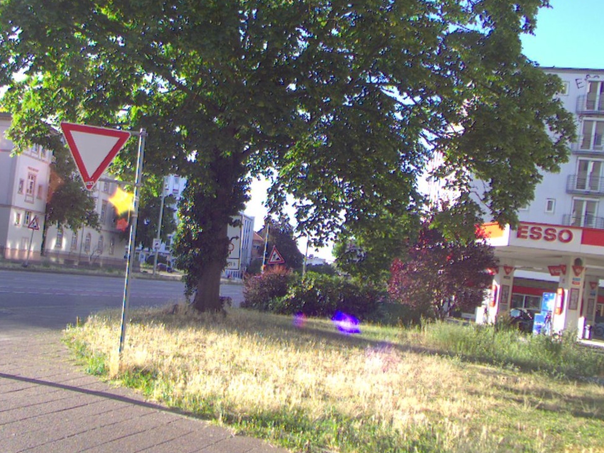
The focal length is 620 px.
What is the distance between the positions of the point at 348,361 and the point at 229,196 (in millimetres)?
6690

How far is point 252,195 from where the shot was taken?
1635cm

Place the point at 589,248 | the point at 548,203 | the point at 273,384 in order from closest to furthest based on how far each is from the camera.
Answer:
1. the point at 273,384
2. the point at 589,248
3. the point at 548,203

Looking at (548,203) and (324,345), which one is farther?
(548,203)

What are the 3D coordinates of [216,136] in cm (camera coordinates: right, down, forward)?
(-129, -129, 928)

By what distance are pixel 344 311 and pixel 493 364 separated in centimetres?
850

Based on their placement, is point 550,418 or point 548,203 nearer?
point 550,418

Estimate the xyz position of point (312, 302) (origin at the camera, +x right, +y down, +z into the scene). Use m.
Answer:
(0.31, 2.48, 21.15)

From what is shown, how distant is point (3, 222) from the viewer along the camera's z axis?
5425cm

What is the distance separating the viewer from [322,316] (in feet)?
70.1

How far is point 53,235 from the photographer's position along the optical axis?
69.1 m

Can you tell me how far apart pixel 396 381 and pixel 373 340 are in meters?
6.55

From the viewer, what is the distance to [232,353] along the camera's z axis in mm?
9424

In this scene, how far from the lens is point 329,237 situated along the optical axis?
11.4m

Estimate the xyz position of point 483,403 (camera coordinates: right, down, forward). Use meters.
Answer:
(2.18, 2.10, 7.89)

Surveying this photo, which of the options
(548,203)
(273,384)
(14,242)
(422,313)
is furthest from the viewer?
(14,242)

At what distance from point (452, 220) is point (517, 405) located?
714 centimetres

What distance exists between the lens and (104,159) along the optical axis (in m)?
7.07

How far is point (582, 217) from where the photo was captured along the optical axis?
48.0m

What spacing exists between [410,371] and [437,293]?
823 centimetres

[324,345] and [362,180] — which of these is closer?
[362,180]

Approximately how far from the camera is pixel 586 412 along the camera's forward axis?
8.52 metres

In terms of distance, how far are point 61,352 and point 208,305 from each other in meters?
7.19
